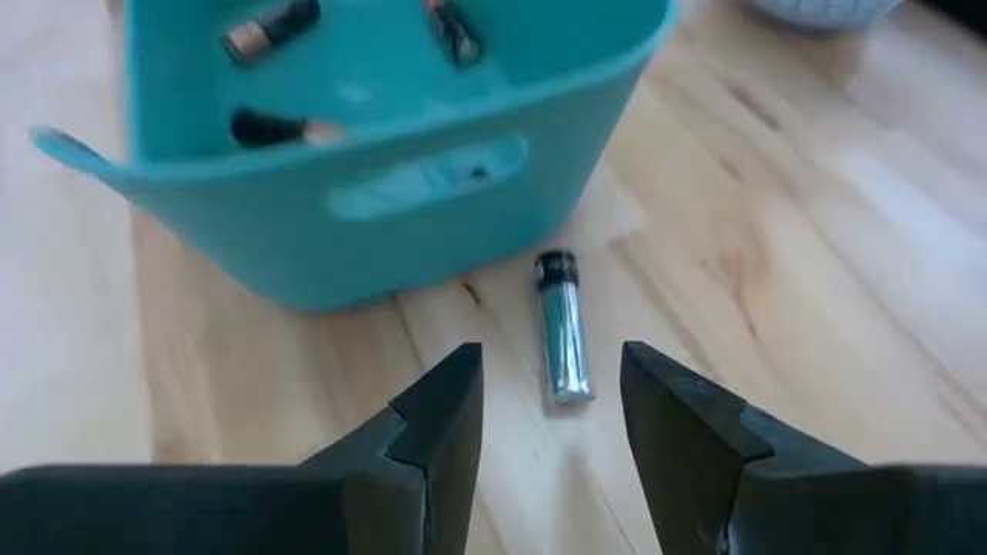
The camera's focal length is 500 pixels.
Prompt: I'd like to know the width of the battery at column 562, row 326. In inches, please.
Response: Around 0.5 in, I'd say.

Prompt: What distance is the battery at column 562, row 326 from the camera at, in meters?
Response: Depth: 0.155 m.

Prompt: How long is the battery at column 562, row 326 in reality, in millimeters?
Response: Estimated 50 mm.

